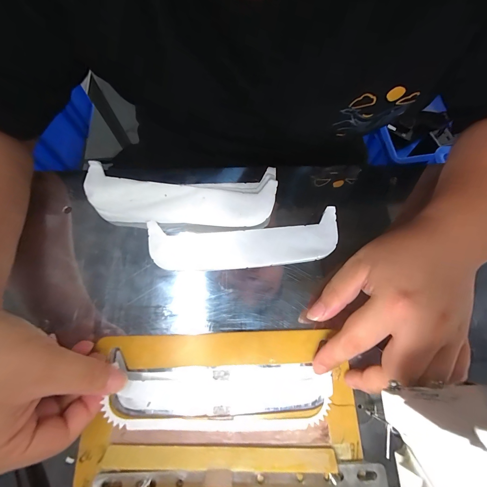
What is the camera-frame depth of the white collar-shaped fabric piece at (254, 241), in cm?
27.2
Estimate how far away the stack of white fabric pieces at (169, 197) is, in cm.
27.8
